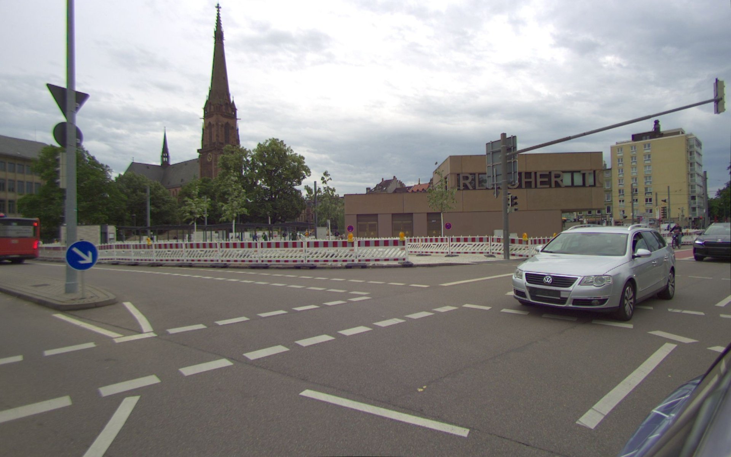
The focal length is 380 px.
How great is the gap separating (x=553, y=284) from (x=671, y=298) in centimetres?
355

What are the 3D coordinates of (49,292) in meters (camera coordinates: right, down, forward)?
(-7.10, 1.50, 8.63)

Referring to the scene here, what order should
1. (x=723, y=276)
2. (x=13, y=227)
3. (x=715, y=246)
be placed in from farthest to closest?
(x=13, y=227) > (x=715, y=246) > (x=723, y=276)

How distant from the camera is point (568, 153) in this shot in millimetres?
31706

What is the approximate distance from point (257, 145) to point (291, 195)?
11.5 metres

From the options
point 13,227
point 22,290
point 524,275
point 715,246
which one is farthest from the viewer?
point 13,227

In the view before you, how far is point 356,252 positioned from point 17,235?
2117cm

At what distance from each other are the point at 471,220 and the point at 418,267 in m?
18.4

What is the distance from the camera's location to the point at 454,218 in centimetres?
3193

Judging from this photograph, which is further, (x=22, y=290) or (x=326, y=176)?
(x=326, y=176)

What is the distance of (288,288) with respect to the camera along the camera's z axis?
31.2ft

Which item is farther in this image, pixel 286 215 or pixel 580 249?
pixel 286 215

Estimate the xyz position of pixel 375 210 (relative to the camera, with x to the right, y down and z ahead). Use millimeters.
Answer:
(1315, -1164, 32188)

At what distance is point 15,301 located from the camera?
8438 millimetres

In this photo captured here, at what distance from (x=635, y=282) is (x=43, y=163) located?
319 ft

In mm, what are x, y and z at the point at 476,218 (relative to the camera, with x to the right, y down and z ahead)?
(9797, -471, 31868)

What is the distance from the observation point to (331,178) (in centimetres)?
2540

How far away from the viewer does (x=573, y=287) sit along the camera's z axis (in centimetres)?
587

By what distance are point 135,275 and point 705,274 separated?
18.3m

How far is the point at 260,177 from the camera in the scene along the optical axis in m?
75.1

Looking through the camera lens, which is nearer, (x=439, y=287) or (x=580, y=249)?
(x=580, y=249)

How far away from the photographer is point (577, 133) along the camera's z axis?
16399 millimetres

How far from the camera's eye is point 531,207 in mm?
31733
